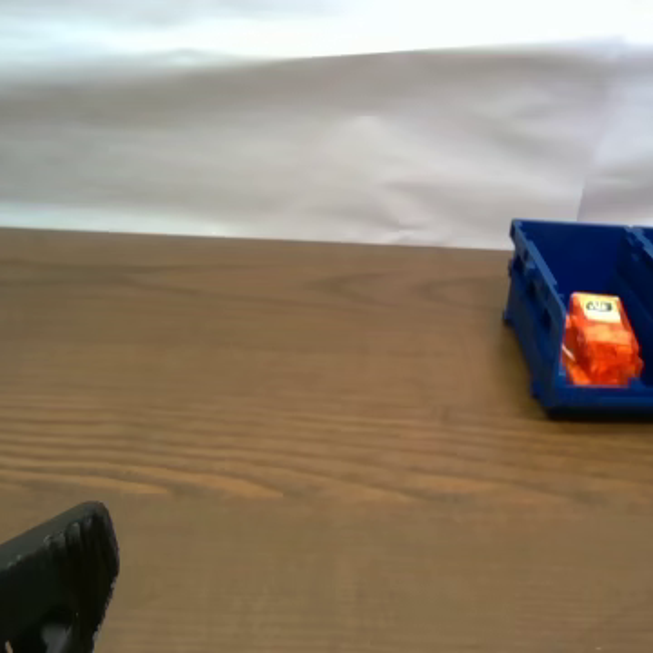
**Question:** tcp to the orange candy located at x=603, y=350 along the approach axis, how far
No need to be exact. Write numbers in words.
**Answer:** Twenty-eight centimetres

